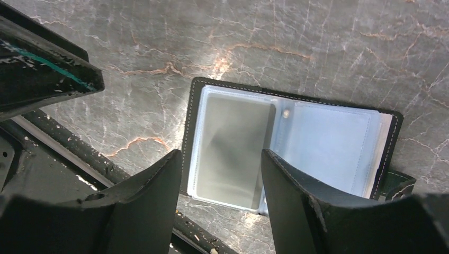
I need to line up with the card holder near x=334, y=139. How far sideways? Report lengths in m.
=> 0.084 meters to the right
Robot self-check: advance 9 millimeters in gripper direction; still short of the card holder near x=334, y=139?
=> Yes
